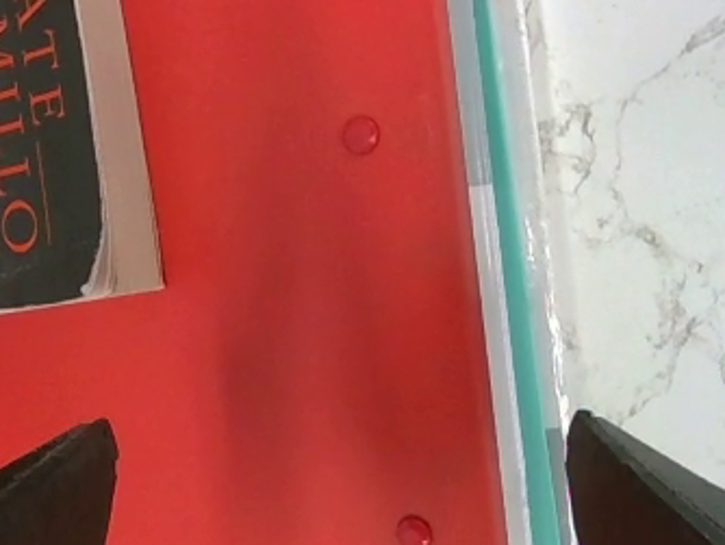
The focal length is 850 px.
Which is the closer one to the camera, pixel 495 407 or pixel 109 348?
pixel 495 407

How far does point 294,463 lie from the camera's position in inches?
7.64

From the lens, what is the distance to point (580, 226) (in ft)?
0.71

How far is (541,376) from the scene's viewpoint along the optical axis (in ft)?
0.61

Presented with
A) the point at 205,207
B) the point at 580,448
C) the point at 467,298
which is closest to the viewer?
the point at 580,448

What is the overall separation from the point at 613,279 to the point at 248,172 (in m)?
0.09

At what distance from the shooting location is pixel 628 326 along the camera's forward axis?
0.706ft

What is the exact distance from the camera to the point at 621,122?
0.21 meters

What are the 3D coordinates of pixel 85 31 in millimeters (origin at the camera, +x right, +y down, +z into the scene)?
(-62, -53, 192)

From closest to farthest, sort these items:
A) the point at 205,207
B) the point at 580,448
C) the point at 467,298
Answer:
the point at 580,448, the point at 467,298, the point at 205,207

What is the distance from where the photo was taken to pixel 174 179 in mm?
201

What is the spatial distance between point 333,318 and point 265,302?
0.02 m

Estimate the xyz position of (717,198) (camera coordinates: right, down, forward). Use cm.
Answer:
(8.6, -1.8, 20.9)

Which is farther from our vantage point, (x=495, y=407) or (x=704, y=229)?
(x=704, y=229)

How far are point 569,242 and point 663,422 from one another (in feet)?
0.17

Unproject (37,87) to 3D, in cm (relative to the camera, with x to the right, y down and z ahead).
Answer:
(-7.4, -4.2, 19.5)

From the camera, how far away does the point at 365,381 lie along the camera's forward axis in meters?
0.18

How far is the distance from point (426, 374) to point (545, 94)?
8.2cm

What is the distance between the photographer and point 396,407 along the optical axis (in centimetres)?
18.3

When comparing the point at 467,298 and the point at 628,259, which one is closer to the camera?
the point at 467,298

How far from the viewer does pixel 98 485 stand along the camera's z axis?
13.6 cm

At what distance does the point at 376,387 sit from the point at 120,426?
7.2cm

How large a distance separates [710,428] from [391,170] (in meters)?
0.11
